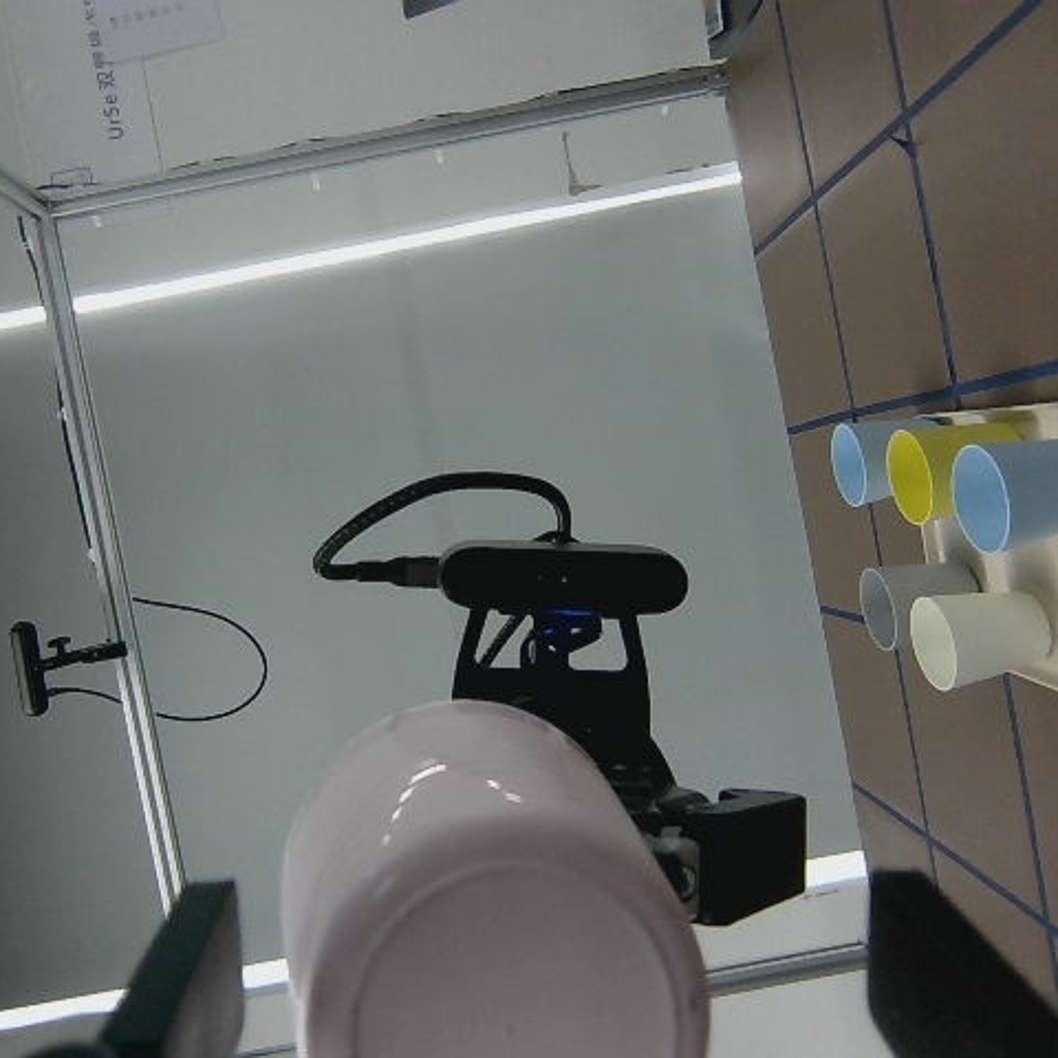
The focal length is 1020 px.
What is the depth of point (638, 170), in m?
2.30
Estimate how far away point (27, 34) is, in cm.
234.9
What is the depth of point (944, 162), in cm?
82.2
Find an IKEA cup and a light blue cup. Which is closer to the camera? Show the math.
IKEA cup: pixel (988, 633), depth ≈ 80.2 cm
Light blue cup: pixel (1023, 490), depth ≈ 66.6 cm
Compare the depths: 66.6 < 80.2
Closer to the camera: light blue cup
